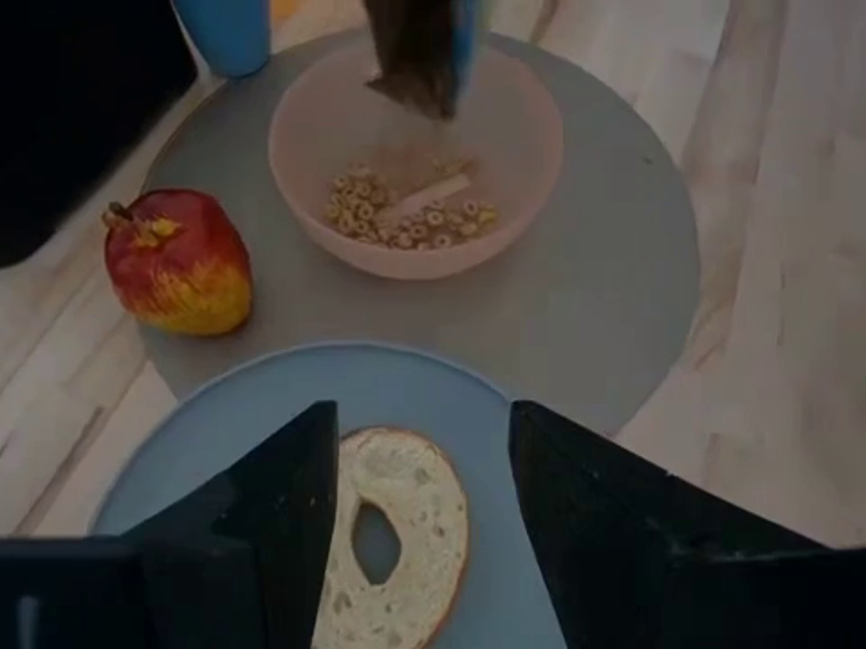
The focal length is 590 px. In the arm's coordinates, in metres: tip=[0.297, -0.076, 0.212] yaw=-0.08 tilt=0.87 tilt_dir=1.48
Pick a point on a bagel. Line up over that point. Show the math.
Bagel: at (390, 532)
Spot straight below the gripper: (394, 574)
Error right in the picture ≈ -0.002 m
Error up in the picture ≈ 0.021 m
Picture right, in the arm's axes = (cos(yaw), sin(yaw)) = (cos(-0.08), sin(-0.08)) = (0.997, -0.080)
Picture up, in the arm's axes = (-sin(yaw), cos(yaw)) = (0.080, 0.997)
Move = error right × picture right + error up × picture up = -0.002 × (0.997, -0.080) + 0.021 × (0.080, 0.997) = (0.000, 0.021) m
Target = tip + move = (0.297, -0.076) + (0.000, 0.021) = (0.297, -0.055) m
Distance to move = √(0.000² + 0.021²) = 0.021 m
Already lined up (within 0.02 m)? 0.021 ≥ 0.02, so no
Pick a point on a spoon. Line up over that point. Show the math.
Spoon: at (437, 190)
Spot straight below the gripper: (394, 574)
Error right in the picture ≈ 0.032 m
Error up in the picture ≈ 0.249 m
Picture right, in the arm's axes = (cos(yaw), sin(yaw)) = (cos(-0.08), sin(-0.08)) = (0.997, -0.080)
Picture up, in the arm's axes = (-sin(yaw), cos(yaw)) = (0.080, 0.997)
Move = error right × picture right + error up × picture up = 0.032 × (0.997, -0.080) + 0.249 × (0.080, 0.997) = (0.052, 0.246) m
Target = tip + move = (0.297, -0.076) + (0.052, 0.246) = (0.349, 0.170) m
Distance to move = √(0.052² + 0.246²) = 0.251 m
Already lined up (within 0.02 m)? 0.251 ≥ 0.02, so no
